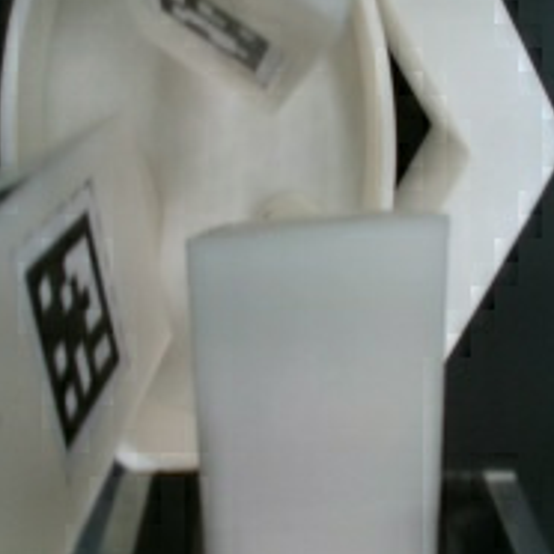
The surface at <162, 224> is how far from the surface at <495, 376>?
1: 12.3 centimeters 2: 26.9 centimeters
1
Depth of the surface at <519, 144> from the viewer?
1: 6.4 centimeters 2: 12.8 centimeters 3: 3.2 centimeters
2
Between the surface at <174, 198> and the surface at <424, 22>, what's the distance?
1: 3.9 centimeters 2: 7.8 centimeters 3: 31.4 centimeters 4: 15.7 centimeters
2
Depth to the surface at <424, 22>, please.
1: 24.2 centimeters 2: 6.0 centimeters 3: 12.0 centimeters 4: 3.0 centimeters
3
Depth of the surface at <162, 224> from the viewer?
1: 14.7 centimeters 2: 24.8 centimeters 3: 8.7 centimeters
1
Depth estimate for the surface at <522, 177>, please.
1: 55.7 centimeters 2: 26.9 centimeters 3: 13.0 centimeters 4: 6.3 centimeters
3
